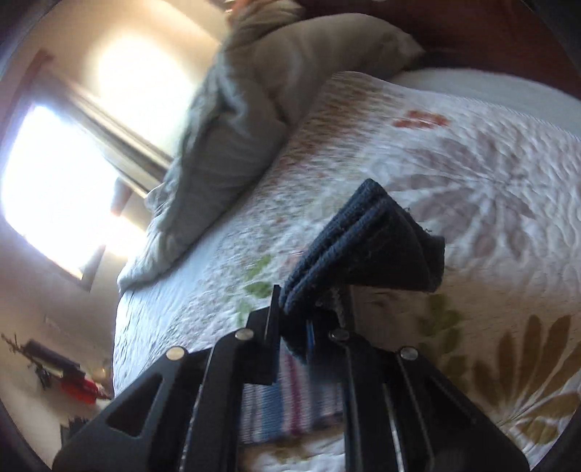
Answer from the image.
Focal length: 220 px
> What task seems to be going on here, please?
Picking up or moving fabric on a bed
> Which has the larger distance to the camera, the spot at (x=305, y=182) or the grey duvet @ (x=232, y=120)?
grey duvet @ (x=232, y=120)
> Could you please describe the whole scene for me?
A black gripper is holding a dark piece of fabric above a bed covered with a pale, floral-patterned sheet. A grey duvet is bunched up along the far side of the bed, and a striped piece of fabric lies beneath the gripper. Bright light comes from a window on the left, and the view is tilted.
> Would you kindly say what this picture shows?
The picture shows a black gripper holding a dark cloth over a bed with a floral sheet and a bunched grey duvet.
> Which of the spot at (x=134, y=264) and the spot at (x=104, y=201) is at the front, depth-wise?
spot at (x=134, y=264)
